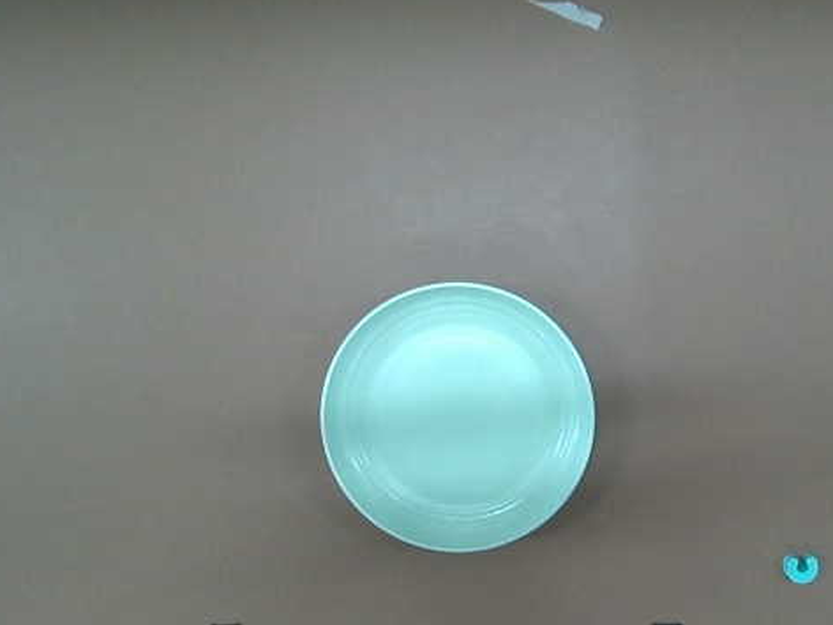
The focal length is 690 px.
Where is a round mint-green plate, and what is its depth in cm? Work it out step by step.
Pixel: (457, 415)
Opposite edges: (336, 478), (579, 356)
Size in the image = sqrt((579 - 336)^2 + (478 - 356)^2) = 272 px
Real size: about 19.8 cm
Distance = focal length * real size / size in the image = 690 * 19.8 / 272 = 50.2 cm
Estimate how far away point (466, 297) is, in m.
0.49
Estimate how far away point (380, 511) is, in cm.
51.0
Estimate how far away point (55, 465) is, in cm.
53.0
